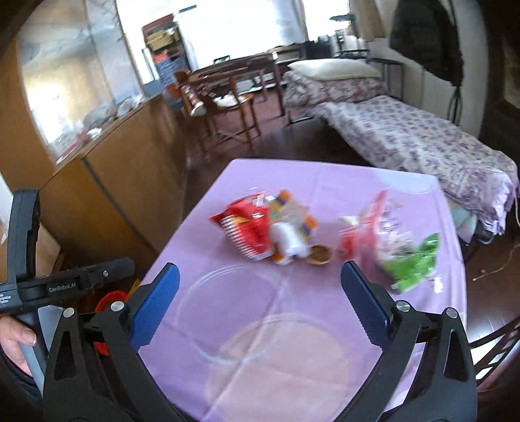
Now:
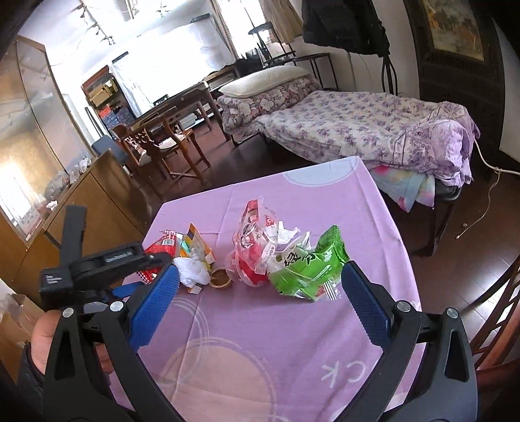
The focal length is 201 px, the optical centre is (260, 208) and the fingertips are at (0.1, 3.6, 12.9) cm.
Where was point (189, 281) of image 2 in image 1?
[293, 250]
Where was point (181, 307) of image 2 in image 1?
[263, 278]
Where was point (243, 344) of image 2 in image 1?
[333, 325]
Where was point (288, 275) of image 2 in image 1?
[401, 265]
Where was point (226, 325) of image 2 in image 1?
[316, 304]
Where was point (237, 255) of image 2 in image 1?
[360, 236]
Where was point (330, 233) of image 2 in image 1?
[433, 239]
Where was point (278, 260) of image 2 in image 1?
[386, 251]
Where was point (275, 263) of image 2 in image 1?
[384, 252]
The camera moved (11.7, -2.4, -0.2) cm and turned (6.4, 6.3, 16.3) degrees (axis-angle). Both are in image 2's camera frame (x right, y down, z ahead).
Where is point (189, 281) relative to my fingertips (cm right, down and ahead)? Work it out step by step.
In image 1: (293, 250)
Lens distortion: too large to triangulate
Estimated depth: about 22.7 cm
Right of the camera: about -8.9 cm
Down from the camera: about 9.2 cm
Offset = (right, down, depth) - fingertips = (-8.9, 9.2, 22.7) - (0.1, 3.6, 12.9) = (-9.0, 5.6, 9.8) cm
Between the fingers? no
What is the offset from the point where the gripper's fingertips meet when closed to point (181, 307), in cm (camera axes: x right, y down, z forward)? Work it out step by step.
In image 1: (263, 278)
Lens distortion: too large to triangulate
Estimated depth: about 24.5 cm
Right of the camera: about -11.4 cm
Down from the camera: about 14.2 cm
Offset = (right, down, depth) - fingertips = (-11.4, 14.2, 24.5) - (0.1, 3.6, 12.9) = (-11.5, 10.6, 11.6) cm
Between the fingers? no
